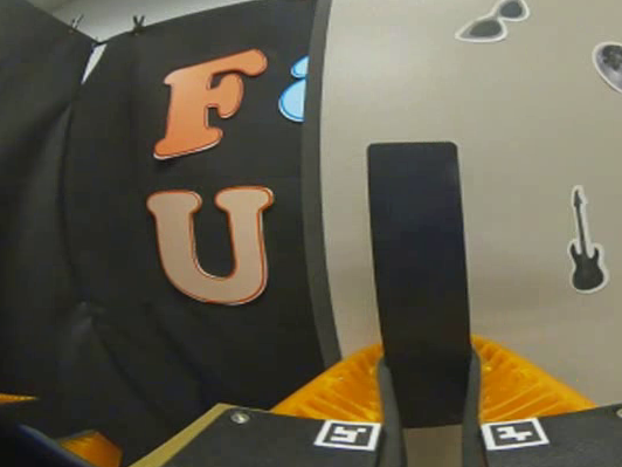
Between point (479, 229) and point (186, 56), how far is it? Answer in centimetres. 110.8 cm.
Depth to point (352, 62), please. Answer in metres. 0.163 m.
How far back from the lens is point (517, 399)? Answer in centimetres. 8.1 cm.
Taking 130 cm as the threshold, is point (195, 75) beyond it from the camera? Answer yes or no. No.
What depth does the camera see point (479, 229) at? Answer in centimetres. 14.0 cm.
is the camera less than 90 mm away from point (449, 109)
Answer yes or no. No.
